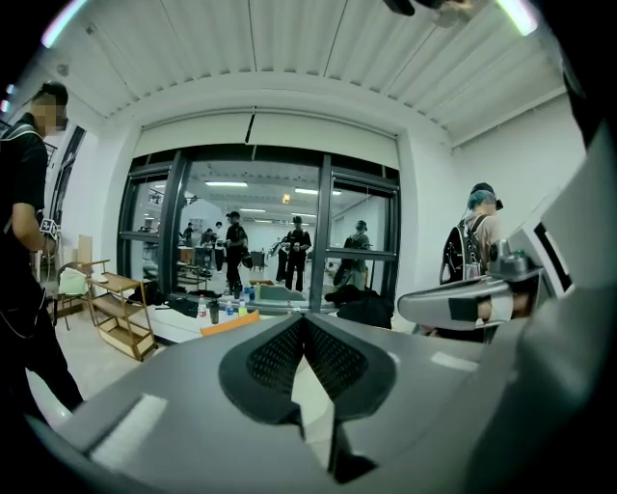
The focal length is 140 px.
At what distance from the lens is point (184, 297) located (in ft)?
4.036

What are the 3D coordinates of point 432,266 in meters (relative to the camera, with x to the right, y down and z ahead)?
(1.349, 0.229, 1.266)

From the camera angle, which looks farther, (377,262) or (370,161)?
(377,262)

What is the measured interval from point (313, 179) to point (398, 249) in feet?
9.769

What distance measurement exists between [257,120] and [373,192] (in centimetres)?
153.6

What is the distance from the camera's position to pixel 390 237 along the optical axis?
157.8 cm

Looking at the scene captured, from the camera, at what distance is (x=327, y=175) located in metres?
1.366

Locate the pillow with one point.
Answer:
(228, 325)

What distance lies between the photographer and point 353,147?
136.9 cm

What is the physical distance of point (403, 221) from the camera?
56.80 inches

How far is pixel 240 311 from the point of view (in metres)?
1.045

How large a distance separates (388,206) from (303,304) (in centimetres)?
156.0

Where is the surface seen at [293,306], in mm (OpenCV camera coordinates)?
(-141, 663, 1507)

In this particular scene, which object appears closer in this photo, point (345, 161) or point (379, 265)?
point (345, 161)

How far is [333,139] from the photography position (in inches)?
52.73

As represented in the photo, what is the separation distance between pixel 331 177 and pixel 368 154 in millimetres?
545

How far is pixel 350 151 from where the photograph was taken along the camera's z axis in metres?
1.362
